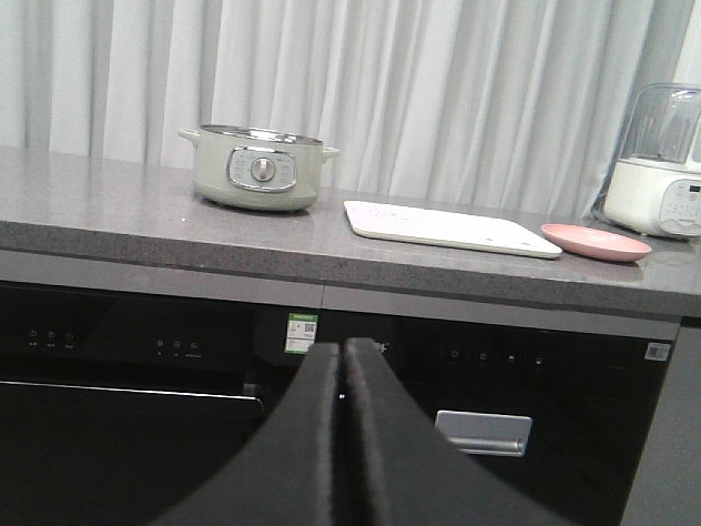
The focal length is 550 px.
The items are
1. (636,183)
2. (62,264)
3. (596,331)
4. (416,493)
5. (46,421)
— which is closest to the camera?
(416,493)

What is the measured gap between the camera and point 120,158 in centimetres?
132.9

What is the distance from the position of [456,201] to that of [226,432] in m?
0.872

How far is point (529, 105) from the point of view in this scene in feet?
4.566

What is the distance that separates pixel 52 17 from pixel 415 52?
85.9cm

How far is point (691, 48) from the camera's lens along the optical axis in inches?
56.44

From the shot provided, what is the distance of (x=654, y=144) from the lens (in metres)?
1.397

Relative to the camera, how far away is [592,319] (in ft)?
2.921

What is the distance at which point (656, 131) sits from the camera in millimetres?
1391

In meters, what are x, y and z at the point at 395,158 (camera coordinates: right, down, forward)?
(0.115, -0.273, 1.416)

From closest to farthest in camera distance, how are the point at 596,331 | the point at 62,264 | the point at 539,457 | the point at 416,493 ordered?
1. the point at 416,493
2. the point at 62,264
3. the point at 596,331
4. the point at 539,457

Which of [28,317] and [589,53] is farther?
[589,53]

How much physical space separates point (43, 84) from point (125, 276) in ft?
2.680

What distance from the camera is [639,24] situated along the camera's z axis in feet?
4.513

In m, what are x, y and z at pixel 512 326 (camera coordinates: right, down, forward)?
(0.256, 0.100, 0.882)

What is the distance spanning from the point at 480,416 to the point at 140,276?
0.580 meters

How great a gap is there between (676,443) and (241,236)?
32.30 inches

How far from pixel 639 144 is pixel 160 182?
3.854 feet

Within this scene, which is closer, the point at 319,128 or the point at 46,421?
the point at 46,421

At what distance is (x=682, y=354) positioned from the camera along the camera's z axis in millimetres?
929

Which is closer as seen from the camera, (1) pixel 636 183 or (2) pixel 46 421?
(2) pixel 46 421

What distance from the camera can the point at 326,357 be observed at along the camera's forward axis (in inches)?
4.25

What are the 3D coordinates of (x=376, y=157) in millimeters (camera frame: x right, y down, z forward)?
(65, -270, 1388)
